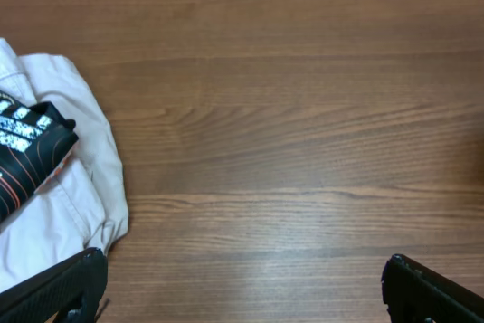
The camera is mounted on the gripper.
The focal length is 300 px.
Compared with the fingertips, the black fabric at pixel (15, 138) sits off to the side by 20.5 cm left.
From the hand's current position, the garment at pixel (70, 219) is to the left.
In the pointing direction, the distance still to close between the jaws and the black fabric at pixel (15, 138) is 16.9 cm.
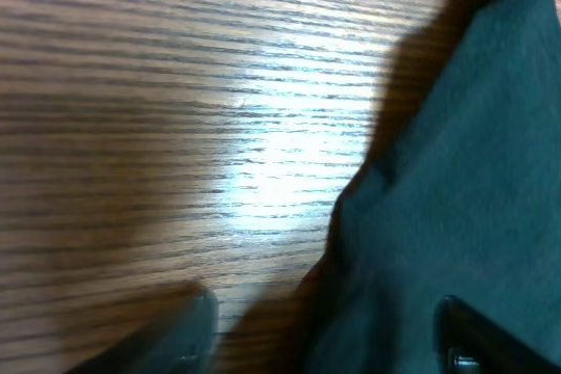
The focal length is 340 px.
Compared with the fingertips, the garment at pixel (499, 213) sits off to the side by 6.3 cm right.
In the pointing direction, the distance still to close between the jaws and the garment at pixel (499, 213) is 3.5 cm.
